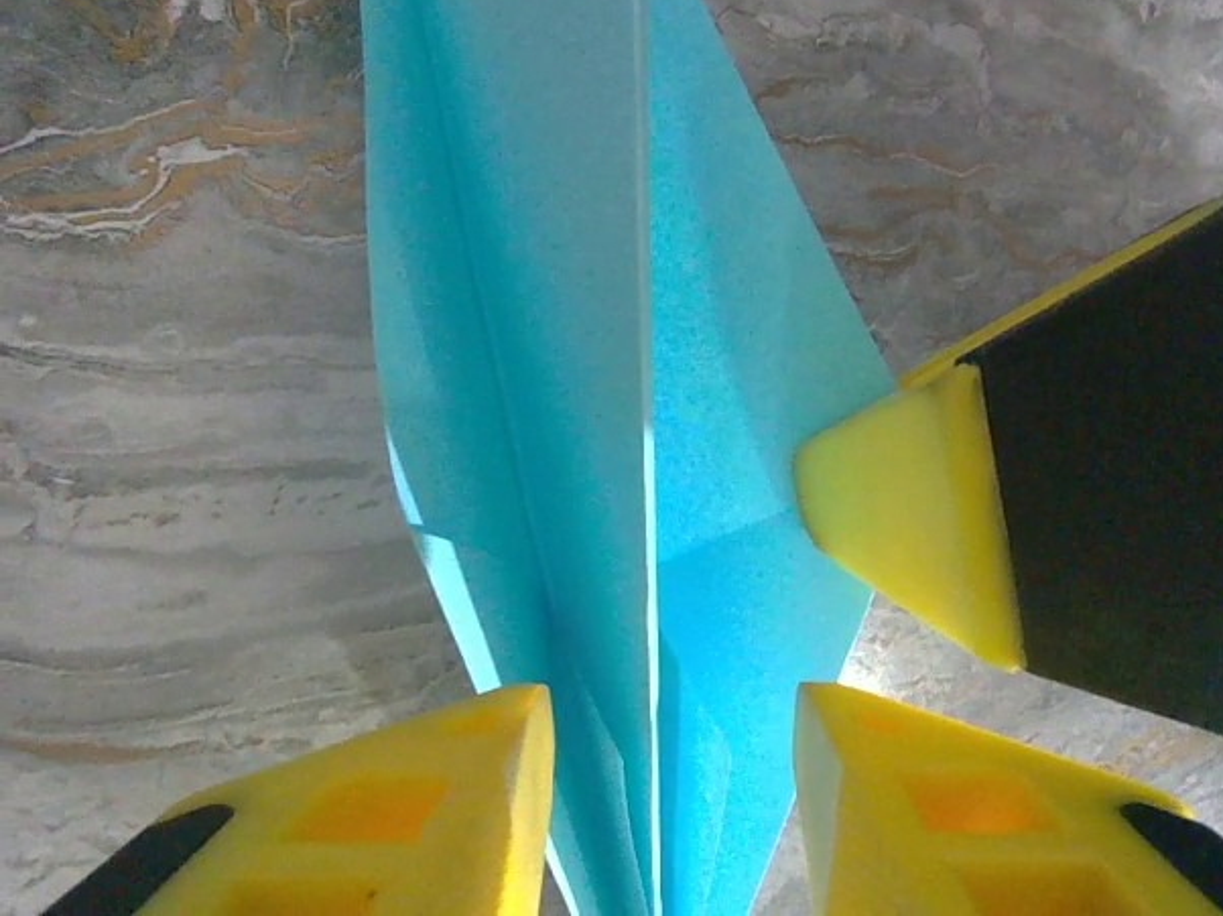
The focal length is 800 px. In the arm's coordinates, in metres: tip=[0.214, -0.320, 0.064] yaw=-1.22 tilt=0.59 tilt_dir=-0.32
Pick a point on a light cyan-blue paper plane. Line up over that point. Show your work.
Light cyan-blue paper plane: at (675, 285)
Spot straight below the gripper: (627, 691)
Error right in the picture ≈ 0.010 m
Error up in the picture ≈ 0.057 m
Picture right, in the arm's axes = (cos(yaw), sin(yaw)) = (cos(-1.22), sin(-1.22)) = (0.344, -0.939)
Picture up, in the arm's axes = (-sin(yaw), cos(yaw)) = (0.939, 0.344)
Move = error right × picture right + error up × picture up = 0.010 × (0.344, -0.939) + 0.057 × (0.939, 0.344) = (0.057, 0.010) m
New position = tip + move = (0.214, -0.320) + (0.057, 0.010) = (0.271, -0.310) m
Distance to move = √(0.057² + 0.010²) = 0.058 m
Lined up to begin with (within 0.02 m)? 0.058 ≥ 0.02, so no
